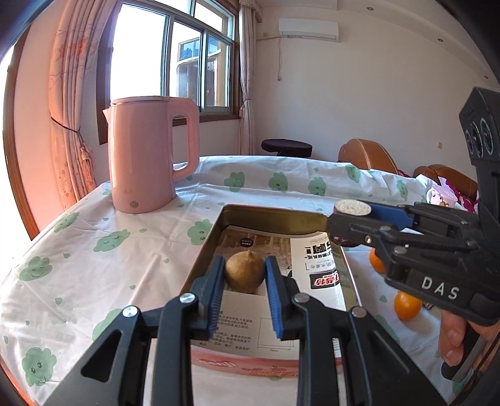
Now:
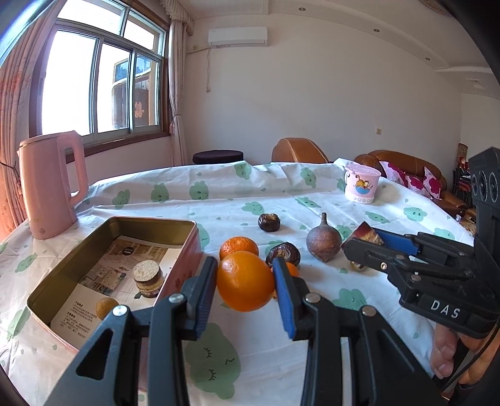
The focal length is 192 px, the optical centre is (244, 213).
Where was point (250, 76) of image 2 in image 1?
[322, 70]
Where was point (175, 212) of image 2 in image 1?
[301, 205]
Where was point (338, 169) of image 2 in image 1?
[422, 186]
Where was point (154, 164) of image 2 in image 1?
[223, 145]
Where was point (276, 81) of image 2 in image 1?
[347, 79]
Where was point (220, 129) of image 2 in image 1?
[290, 119]
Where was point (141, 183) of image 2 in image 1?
[258, 168]
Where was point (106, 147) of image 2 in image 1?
[177, 122]
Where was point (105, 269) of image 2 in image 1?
hidden
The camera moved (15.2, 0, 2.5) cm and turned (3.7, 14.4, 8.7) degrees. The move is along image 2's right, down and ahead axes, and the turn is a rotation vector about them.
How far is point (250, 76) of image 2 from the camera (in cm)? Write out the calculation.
In image 1: (322, 70)
Lens distortion: too large to triangulate
Depth ≈ 203.2 cm
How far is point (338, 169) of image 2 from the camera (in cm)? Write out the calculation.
In image 1: (422, 186)
Lens distortion: too large to triangulate
Depth ≈ 52.8 cm
